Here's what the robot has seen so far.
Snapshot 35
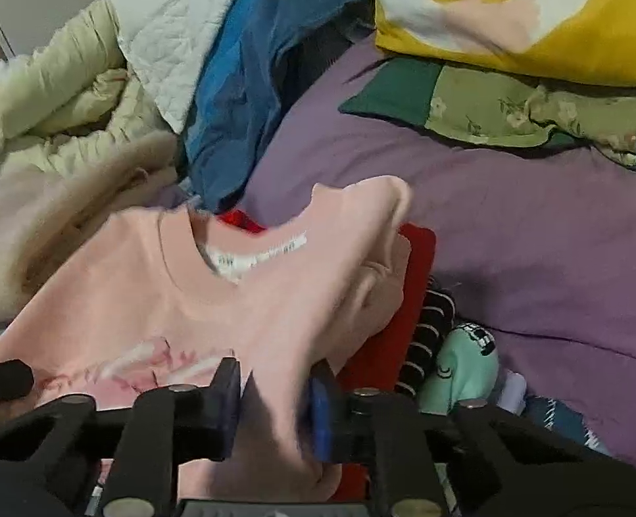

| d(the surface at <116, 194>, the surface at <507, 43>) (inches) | 13 |
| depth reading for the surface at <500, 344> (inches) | 12 |
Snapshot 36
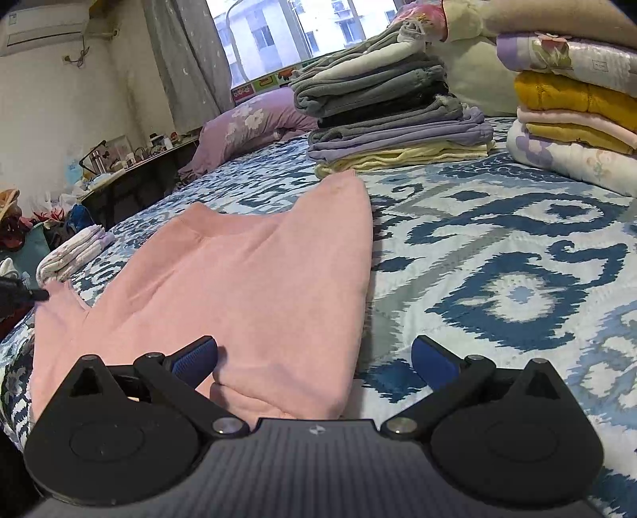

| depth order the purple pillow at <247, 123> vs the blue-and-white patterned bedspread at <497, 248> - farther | purple pillow |
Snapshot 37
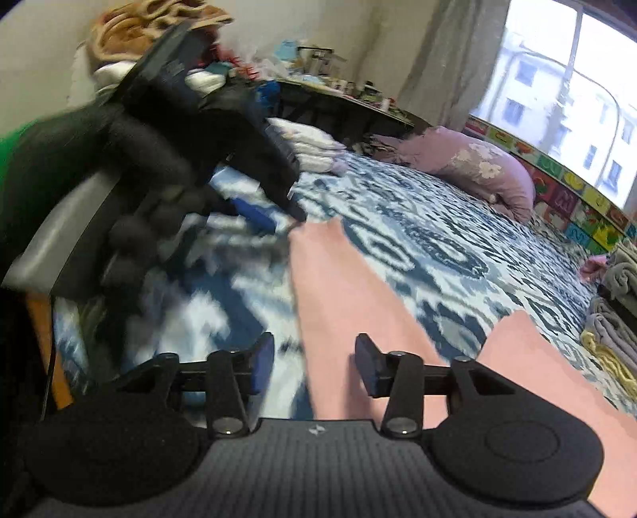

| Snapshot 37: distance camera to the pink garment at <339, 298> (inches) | 10 |
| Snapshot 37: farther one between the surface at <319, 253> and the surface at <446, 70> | surface at <446, 70> |
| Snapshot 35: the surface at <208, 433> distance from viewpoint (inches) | 3 |
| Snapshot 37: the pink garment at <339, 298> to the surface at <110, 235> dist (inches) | 7 |
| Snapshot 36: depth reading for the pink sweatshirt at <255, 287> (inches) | 8 |
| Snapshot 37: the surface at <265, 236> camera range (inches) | 12 |
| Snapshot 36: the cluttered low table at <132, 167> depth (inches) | 53 |
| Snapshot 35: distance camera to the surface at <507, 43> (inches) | 14 |
